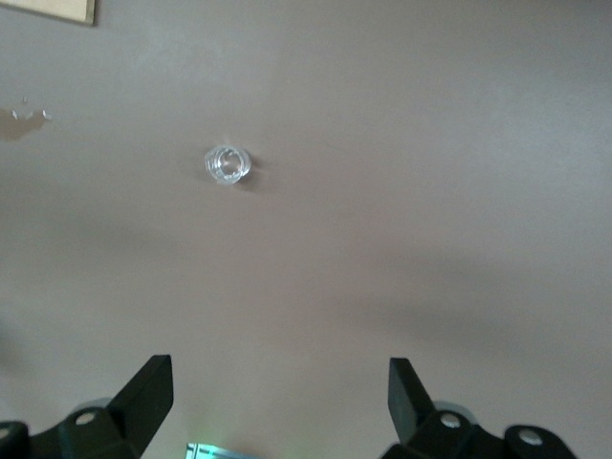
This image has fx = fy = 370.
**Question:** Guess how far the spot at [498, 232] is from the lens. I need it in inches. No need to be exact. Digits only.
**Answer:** 21

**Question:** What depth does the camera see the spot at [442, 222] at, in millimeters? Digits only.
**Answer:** 533

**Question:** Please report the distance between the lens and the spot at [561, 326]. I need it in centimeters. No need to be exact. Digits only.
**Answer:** 56

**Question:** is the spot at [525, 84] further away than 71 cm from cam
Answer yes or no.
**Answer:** no

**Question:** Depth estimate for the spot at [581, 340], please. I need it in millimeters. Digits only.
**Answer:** 569

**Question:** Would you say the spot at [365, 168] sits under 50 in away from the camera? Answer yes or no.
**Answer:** yes

